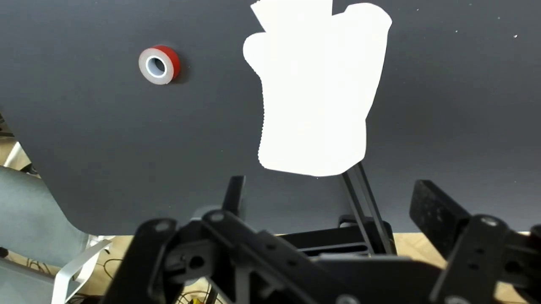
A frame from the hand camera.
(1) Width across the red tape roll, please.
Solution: 0.056 m.
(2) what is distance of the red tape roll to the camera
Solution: 0.432 m.
